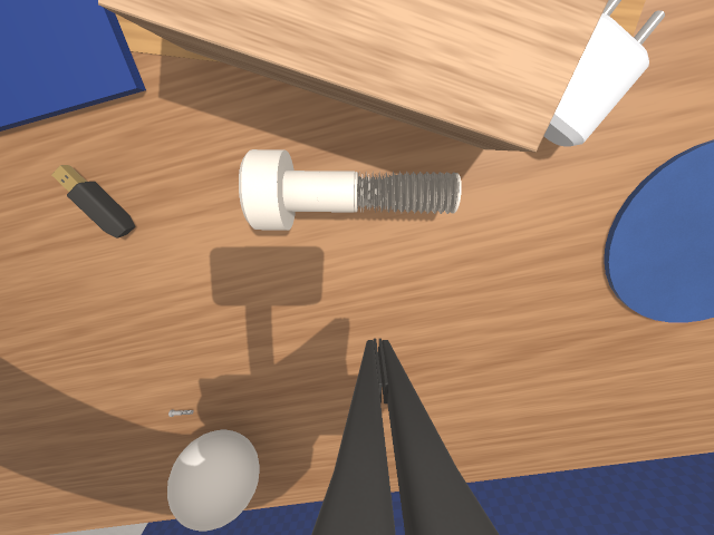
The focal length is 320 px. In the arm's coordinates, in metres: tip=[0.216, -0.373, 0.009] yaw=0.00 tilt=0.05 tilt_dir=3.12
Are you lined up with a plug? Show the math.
Plug: at (600, 78)
Spot straight below the gripper: (374, 281)
Offset right in the picture ≈ 0.090 m
Offset up in the picture ≈ 0.103 m
Picture right, in the arm's axes = (cos(yaw), sin(yaw)) = (cos(0.00), sin(0.00)) = (1.000, 0.000)
Picture up, in the arm's axes = (-sin(yaw), cos(yaw)) = (0.000, 1.000)
Move = offset right * picture right + offset up * picture up = 0.090 * (1.000, 0.000) + 0.103 * (0.000, 1.000) = (0.090, 0.103) m
New position = tip + move = (0.216, -0.373) + (0.090, 0.103) = (0.306, -0.270) m
Distance to move = sqrt(0.090^2 + 0.103^2) = 0.137 m
Lined up (within 0.02 m)? 0.137 >= 0.02, so no
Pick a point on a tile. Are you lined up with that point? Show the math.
Tile: at (60, 59)
Spot straight below the gripper: (374, 281)
Offset right in the picture ≈ -0.148 m
Offset up in the picture ≈ 0.114 m
Picture right, in the arm's axes = (cos(yaw), sin(yaw)) = (cos(0.00), sin(0.00)) = (1.000, 0.000)
Picture up, in the arm's axes = (-sin(yaw), cos(yaw)) = (0.000, 1.000)
Move = offset right * picture right + offset up * picture up = -0.148 * (1.000, 0.000) + 0.114 * (0.000, 1.000) = (-0.148, 0.114) m
New position = tip + move = (0.216, -0.373) + (-0.148, 0.114) = (0.068, -0.259) m
Distance to move = sqrt((-0.148)^2 + 0.114^2) = 0.187 m
Lined up (within 0.02 m)? 0.187 >= 0.02, so no
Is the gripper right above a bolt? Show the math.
Bolt: at (334, 191)
Spot straight below the gripper: (374, 281)
Offset right in the picture ≈ -0.020 m
Offset up in the picture ≈ 0.057 m
Picture right, in the arm's axes = (cos(yaw), sin(yaw)) = (cos(0.00), sin(0.00)) = (1.000, 0.000)
Picture up, in the arm's axes = (-sin(yaw), cos(yaw)) = (0.000, 1.000)
Move = offset right * picture right + offset up * picture up = -0.020 * (1.000, 0.000) + 0.057 * (0.000, 1.000) = (-0.020, 0.057) m
New position = tip + move = (0.216, -0.373) + (-0.020, 0.057) = (0.196, -0.316) m
Distance to move = sqrt((-0.020)^2 + 0.057^2) = 0.060 m
Lined up (within 0.02 m)? 0.060 >= 0.02, so no
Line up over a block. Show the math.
Block: at (398, 55)
Spot straight below the gripper: (374, 281)
Offset right in the picture ≈ 0.005 m
Offset up in the picture ≈ 0.105 m
Picture right, in the arm's axes = (cos(yaw), sin(yaw)) = (cos(0.00), sin(0.00)) = (1.000, 0.000)
Picture up, in the arm's axes = (-sin(yaw), cos(yaw)) = (0.000, 1.000)
Move = offset right * picture right + offset up * picture up = 0.005 * (1.000, 0.000) + 0.105 * (0.000, 1.000) = (0.005, 0.105) m
New position = tip + move = (0.216, -0.373) + (0.005, 0.105) = (0.221, -0.268) m
Distance to move = sqrt(0.005^2 + 0.105^2) = 0.105 m
Already lined up (within 0.02 m)? 0.105 >= 0.02, so no
